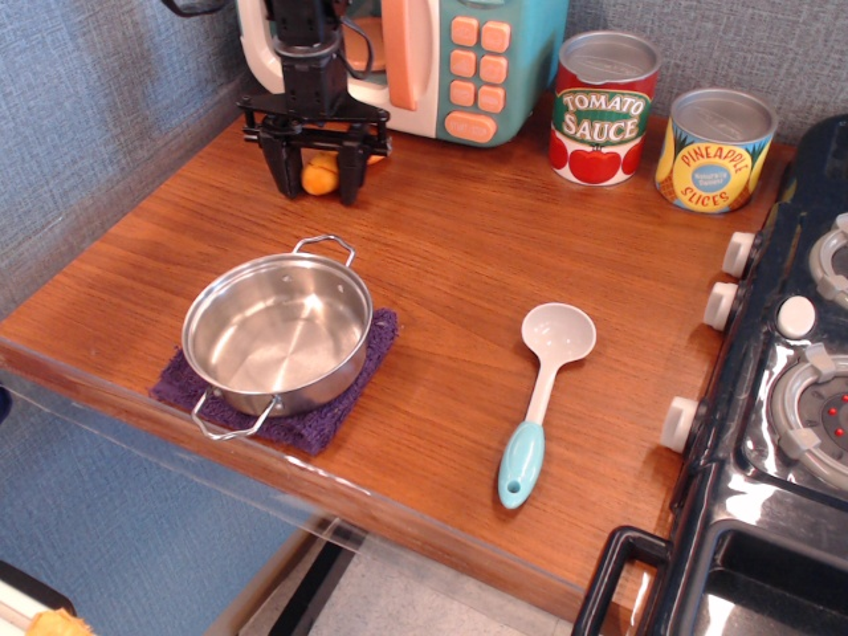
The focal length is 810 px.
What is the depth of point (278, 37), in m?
0.486
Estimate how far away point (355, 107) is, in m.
0.526
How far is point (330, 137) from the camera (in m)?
0.535
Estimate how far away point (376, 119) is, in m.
0.515
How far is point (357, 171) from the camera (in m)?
0.535
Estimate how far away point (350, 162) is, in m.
0.532
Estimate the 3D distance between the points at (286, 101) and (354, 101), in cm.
4.5
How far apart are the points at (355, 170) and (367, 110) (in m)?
0.039
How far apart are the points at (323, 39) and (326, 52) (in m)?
0.008
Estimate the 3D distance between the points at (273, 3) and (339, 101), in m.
0.080
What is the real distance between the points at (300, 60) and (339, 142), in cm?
6.6
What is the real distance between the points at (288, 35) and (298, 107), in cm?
4.8
